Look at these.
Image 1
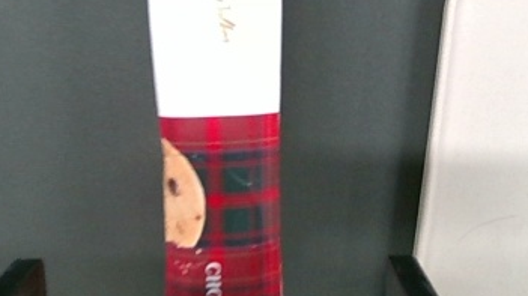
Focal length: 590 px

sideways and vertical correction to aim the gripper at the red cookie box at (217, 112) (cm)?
0.2 cm to the right; 4.0 cm up

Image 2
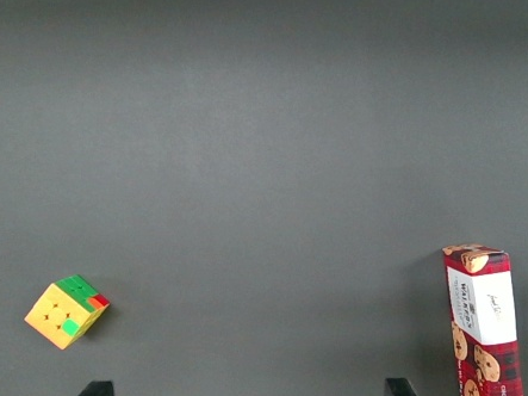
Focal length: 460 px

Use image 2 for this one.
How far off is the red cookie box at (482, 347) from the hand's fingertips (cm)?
38.5 cm

